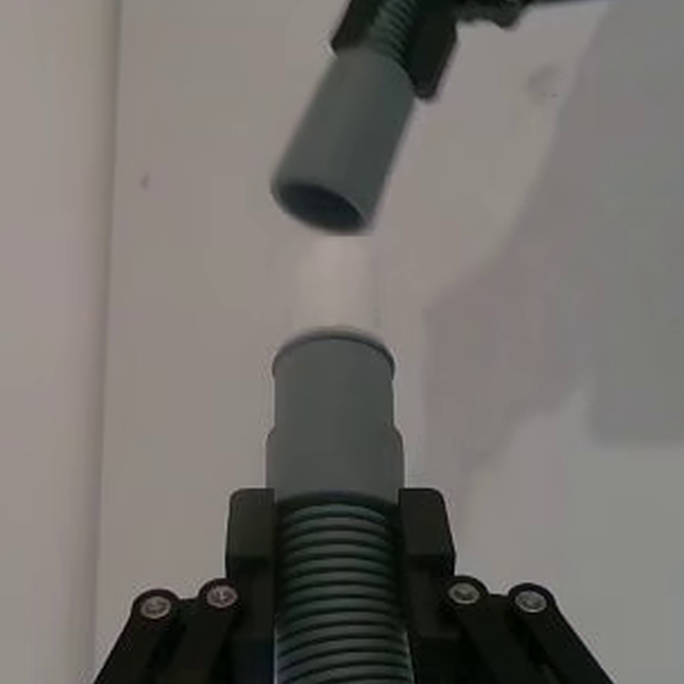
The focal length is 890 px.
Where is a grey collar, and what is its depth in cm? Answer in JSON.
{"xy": [334, 417], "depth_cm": 16.9}
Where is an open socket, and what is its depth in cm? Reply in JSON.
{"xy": [338, 145], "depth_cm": 20.1}
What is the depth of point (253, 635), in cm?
14.3
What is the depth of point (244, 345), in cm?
41.9
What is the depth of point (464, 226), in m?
0.372
